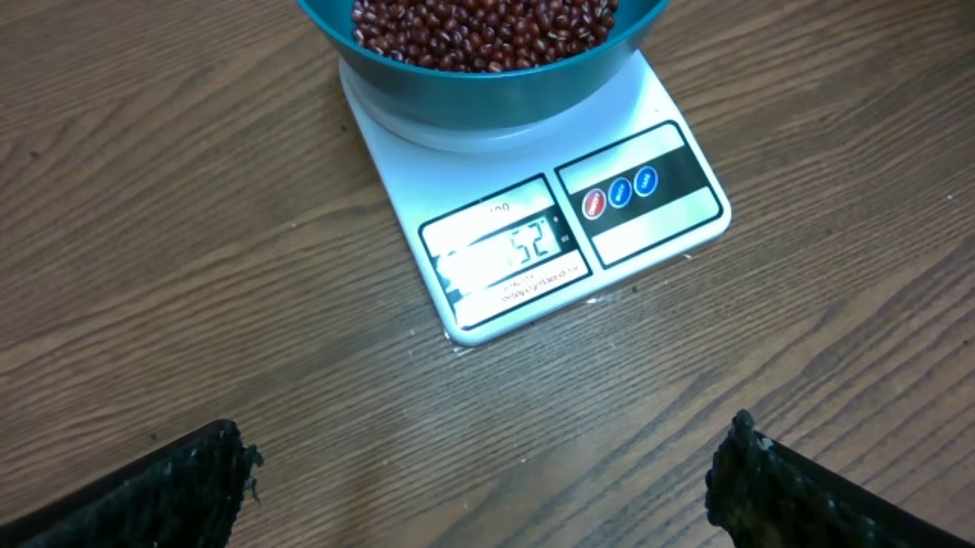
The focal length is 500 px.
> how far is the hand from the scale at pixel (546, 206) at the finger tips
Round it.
The gap from the gripper tips to the scale at pixel (546, 206) is around 16 centimeters.
